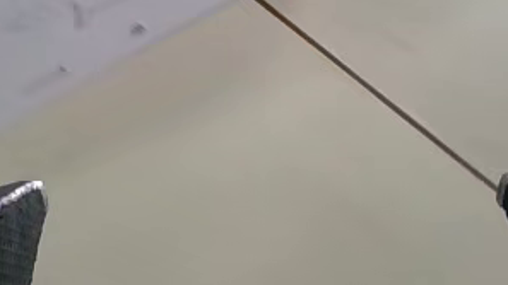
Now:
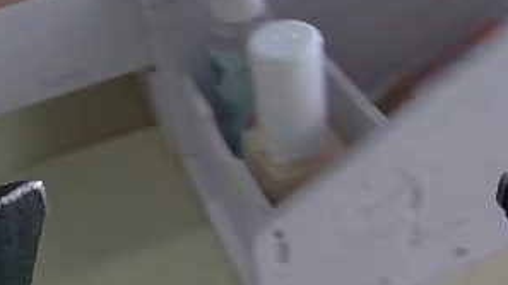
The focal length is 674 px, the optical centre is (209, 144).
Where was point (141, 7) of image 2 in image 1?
out of view
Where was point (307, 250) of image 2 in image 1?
out of view
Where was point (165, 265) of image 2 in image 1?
out of view
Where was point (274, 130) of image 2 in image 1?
out of view
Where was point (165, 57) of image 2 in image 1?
out of view
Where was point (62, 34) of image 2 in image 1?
out of view
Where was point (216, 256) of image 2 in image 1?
out of view
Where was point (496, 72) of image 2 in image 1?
out of view
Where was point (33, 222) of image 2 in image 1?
on the gripper
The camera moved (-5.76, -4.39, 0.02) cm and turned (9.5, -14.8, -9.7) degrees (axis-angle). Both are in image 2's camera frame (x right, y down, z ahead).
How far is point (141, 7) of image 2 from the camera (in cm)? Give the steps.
Same point in image 1: out of view, so can't triangulate
Estimated depth: about 29.7 cm
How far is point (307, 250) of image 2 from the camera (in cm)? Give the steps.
Same point in image 1: out of view, so can't triangulate
Estimated depth: about 24.3 cm
